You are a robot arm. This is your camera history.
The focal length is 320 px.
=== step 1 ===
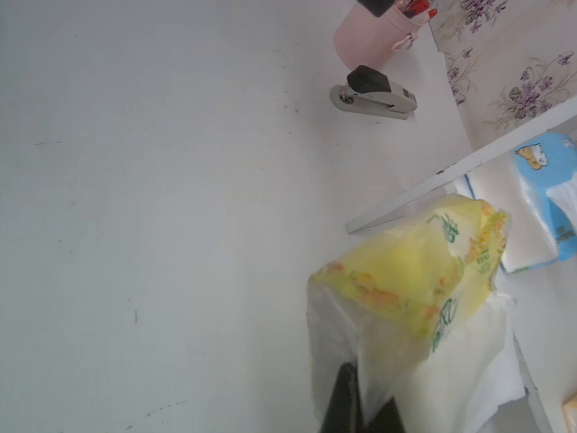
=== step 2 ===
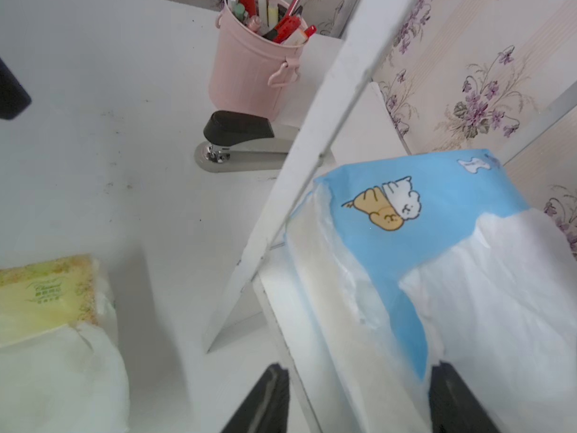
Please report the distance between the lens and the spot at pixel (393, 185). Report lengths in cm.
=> 14 centimeters
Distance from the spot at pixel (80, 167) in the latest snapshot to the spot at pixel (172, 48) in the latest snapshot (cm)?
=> 20 centimeters
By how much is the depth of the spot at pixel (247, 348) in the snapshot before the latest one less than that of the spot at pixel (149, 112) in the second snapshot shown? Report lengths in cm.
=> 8 centimeters
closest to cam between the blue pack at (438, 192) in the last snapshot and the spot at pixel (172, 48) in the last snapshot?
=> the blue pack at (438, 192) in the last snapshot
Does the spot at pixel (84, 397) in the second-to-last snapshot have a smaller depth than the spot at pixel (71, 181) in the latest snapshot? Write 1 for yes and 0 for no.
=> 1
